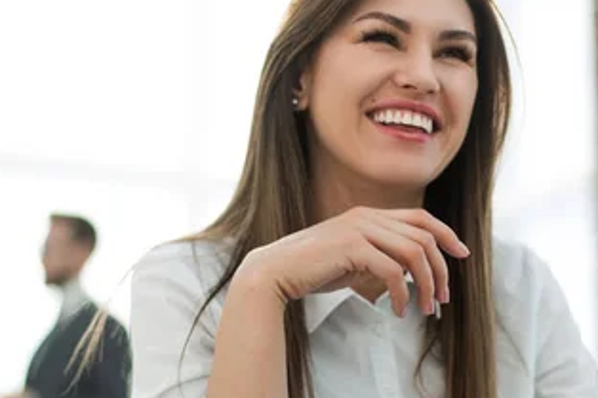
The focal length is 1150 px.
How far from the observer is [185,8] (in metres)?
5.72

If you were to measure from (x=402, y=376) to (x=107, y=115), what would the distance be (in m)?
4.43

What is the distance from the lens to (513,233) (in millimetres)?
5977

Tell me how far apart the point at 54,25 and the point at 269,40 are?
424 centimetres

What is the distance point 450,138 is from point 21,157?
4362 mm

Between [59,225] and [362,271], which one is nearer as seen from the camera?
[362,271]

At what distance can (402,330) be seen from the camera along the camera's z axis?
4.19 feet

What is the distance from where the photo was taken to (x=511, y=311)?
1.34 meters

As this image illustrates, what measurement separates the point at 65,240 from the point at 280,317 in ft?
9.25

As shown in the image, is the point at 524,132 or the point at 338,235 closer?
the point at 338,235

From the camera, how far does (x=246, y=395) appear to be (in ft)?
3.04

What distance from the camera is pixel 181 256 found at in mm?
1238

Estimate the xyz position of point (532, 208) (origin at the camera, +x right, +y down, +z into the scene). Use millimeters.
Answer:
(1180, 48, 5784)

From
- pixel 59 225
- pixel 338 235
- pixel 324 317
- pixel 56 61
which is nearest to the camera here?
pixel 338 235

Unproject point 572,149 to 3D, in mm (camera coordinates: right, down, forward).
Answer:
(1291, -234, 5415)

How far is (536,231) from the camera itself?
18.9 ft

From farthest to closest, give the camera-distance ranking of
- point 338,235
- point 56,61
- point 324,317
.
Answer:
point 56,61 → point 324,317 → point 338,235

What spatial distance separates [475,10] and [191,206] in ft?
14.4

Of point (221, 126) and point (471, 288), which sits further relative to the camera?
point (221, 126)

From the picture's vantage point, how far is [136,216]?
558cm

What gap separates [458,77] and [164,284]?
0.40 metres

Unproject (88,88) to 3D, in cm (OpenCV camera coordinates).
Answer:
(-98, -51, 544)

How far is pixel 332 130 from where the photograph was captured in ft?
4.26
